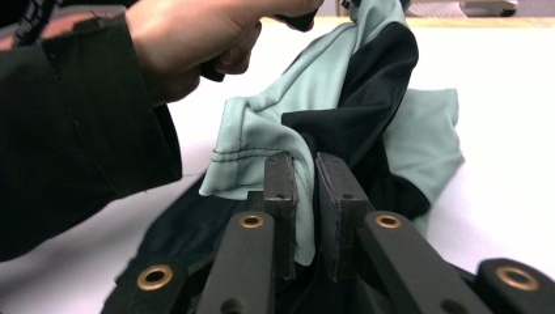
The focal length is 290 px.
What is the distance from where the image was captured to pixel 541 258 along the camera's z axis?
0.15m

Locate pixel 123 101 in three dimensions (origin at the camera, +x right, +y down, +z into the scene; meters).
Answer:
(-0.079, -0.028, 0.145)

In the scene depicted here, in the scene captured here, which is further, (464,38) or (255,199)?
(464,38)

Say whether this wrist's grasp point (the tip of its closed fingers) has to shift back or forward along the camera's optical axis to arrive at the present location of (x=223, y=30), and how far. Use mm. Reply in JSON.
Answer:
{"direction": "forward", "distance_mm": 42}

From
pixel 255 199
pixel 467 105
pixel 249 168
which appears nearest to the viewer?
pixel 255 199

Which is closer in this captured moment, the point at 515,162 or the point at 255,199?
the point at 255,199

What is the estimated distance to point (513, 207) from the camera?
0.588 ft

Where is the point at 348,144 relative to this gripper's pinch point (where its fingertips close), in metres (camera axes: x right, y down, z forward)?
(0.021, -0.012, 0.007)

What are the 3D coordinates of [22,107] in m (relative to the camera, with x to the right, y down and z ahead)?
(-0.120, -0.023, 0.133)

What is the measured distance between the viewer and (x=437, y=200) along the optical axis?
0.19 meters

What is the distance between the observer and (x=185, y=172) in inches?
10.12

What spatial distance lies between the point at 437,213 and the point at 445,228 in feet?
0.04

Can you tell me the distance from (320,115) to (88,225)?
215 mm

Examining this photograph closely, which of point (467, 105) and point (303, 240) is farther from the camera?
point (467, 105)

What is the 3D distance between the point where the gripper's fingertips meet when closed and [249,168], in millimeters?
21

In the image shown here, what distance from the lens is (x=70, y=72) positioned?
13.8cm

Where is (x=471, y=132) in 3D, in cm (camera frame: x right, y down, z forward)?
(16.0, -2.0, 23.2)

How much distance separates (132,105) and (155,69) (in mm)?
25

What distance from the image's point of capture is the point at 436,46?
34.6 cm

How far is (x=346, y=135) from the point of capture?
0.387 feet

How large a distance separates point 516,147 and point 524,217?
2.65 inches

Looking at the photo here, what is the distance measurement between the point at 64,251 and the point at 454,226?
27.4 centimetres

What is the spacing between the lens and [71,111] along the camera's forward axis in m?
0.14

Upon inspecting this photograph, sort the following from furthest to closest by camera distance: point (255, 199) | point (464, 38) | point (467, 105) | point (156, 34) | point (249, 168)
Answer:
1. point (464, 38)
2. point (467, 105)
3. point (156, 34)
4. point (249, 168)
5. point (255, 199)

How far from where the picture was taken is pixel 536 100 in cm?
24.8

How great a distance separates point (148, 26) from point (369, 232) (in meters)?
0.15

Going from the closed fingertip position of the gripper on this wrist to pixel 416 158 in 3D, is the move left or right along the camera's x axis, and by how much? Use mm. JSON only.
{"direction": "right", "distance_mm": 68}
